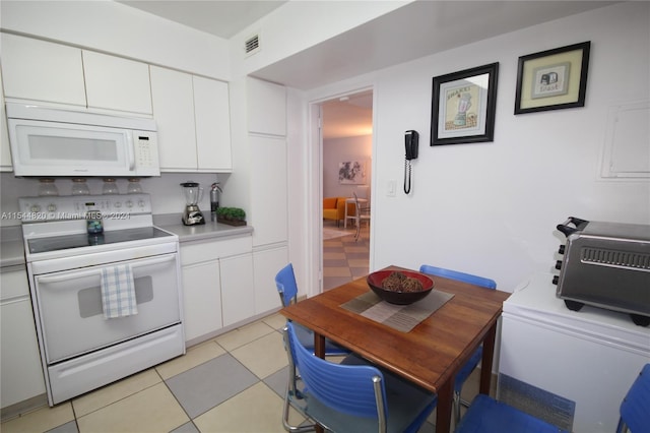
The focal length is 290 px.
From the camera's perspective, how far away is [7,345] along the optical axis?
157cm

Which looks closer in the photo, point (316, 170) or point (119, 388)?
point (119, 388)

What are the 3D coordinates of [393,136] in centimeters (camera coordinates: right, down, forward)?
(54, -62, 228)

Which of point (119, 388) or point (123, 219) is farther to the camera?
point (123, 219)

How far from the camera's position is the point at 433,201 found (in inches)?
83.0

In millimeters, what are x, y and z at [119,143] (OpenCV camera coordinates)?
(-1436, -507, 2031)

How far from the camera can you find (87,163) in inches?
76.2

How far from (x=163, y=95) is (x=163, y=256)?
1.26m

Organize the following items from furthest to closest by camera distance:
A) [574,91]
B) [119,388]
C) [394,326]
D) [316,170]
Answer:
1. [316,170]
2. [119,388]
3. [574,91]
4. [394,326]

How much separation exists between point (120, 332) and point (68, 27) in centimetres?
196

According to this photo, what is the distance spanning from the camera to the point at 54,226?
6.63ft

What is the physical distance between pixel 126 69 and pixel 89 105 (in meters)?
0.36

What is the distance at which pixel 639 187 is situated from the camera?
1402mm

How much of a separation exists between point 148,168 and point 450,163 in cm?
218

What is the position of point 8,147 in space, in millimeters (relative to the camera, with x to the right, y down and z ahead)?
(-1872, -406, 1721)

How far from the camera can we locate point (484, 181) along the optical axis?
187 centimetres

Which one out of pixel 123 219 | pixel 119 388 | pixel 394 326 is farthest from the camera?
pixel 123 219

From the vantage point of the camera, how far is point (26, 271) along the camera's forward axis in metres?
1.59

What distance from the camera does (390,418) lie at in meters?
1.08

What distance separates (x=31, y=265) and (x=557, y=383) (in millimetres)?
2608

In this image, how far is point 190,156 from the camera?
2.45 meters

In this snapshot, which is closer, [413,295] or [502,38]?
[413,295]

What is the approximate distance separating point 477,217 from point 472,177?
0.26 metres
